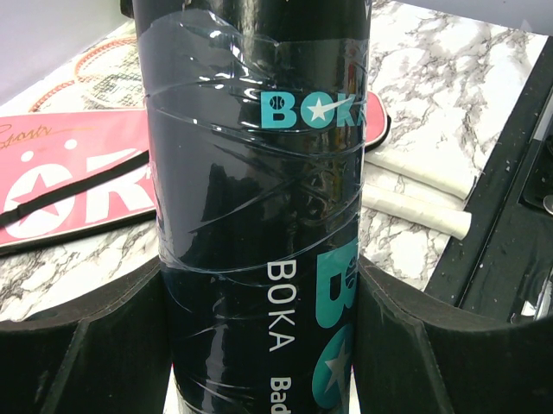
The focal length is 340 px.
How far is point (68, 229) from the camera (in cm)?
40.1
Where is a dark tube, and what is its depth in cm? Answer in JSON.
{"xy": [258, 172], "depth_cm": 7.9}
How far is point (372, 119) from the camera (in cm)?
40.9
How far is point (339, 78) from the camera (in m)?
0.080
